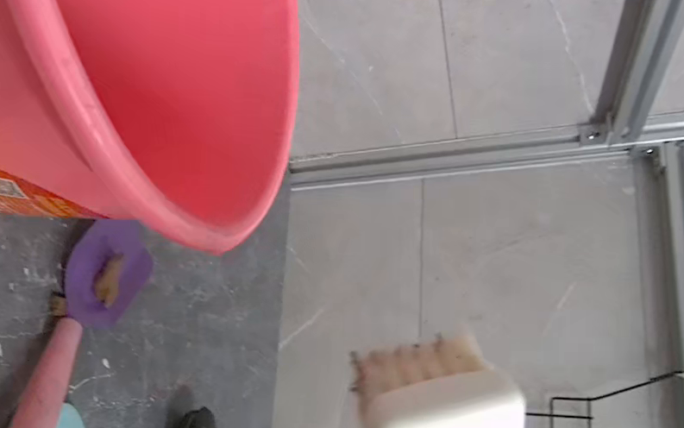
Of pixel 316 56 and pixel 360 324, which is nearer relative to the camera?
pixel 316 56

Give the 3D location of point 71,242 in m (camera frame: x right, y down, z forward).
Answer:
(-0.189, 0.017, 0.376)

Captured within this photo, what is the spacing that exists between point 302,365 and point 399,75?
1.275 ft

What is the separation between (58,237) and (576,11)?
1.841 ft

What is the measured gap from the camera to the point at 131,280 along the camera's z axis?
0.429m

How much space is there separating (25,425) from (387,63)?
58.5 centimetres

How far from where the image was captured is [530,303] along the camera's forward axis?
0.836m

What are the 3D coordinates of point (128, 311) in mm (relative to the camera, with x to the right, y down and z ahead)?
(-171, 72, 436)

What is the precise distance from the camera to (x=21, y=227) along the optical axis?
1.087 feet

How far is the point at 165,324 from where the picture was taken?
49.0 centimetres

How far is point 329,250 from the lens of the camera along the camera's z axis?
91.0 centimetres

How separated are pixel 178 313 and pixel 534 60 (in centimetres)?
49.1

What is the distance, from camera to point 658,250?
82.8 centimetres

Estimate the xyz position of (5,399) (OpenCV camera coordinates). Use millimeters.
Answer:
(-200, 102, 301)

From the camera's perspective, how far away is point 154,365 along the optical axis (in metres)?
0.465

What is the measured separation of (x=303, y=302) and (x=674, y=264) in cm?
45.3

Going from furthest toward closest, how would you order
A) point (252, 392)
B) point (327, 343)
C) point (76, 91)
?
point (327, 343)
point (252, 392)
point (76, 91)

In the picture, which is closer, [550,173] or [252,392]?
[252,392]

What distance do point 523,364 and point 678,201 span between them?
25.1 cm

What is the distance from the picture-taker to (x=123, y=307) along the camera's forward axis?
1.376ft

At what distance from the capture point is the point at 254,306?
2.290ft

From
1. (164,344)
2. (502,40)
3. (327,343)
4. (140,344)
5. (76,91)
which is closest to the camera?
(76,91)

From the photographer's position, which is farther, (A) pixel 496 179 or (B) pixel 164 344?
(A) pixel 496 179
